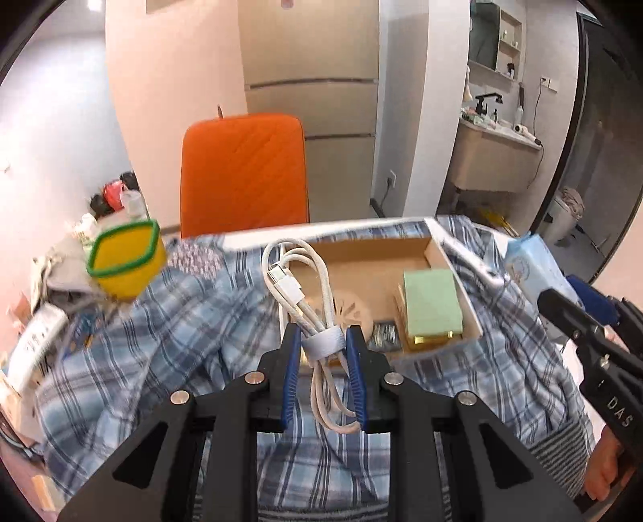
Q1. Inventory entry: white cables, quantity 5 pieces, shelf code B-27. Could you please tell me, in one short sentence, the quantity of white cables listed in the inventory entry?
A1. The listed quantity is 5 pieces.

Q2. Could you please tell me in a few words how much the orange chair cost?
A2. Can't tell from the photo.

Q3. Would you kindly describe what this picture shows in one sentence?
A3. A black gripper with blue-lined jaws holds a bundled white cable above a table with a plaid cloth and an open box, with an orange chair and a sink area in the background.

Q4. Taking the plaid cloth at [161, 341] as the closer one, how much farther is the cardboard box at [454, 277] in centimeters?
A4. 9.4 cm.

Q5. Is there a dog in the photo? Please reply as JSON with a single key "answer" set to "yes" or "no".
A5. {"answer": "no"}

